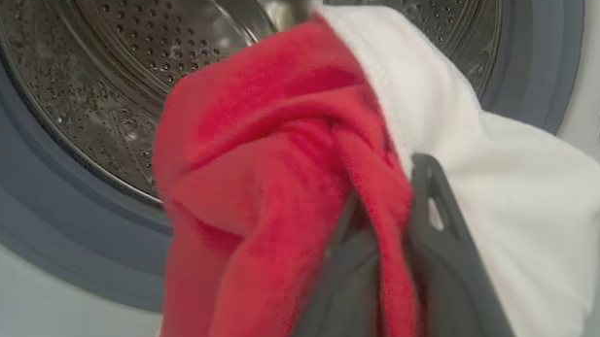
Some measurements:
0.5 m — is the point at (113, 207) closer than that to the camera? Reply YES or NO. YES
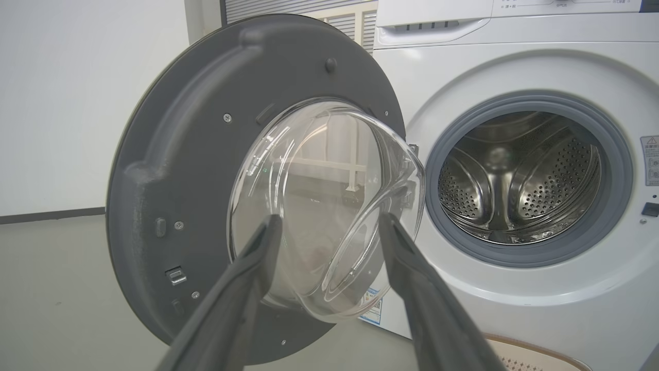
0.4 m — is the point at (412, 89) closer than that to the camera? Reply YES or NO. NO
